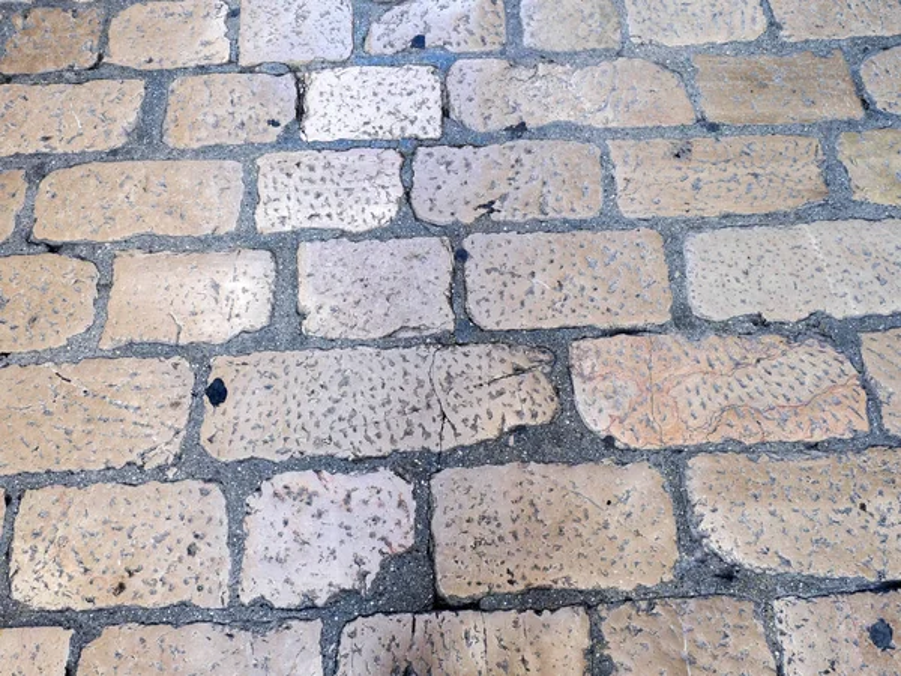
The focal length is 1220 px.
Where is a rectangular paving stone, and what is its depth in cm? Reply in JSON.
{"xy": [714, 389], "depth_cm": 150.9}
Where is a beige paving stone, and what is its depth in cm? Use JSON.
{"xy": [376, 401], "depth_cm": 149.9}
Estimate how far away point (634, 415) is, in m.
1.498
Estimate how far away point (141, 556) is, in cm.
143.9
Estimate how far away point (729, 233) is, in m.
1.596
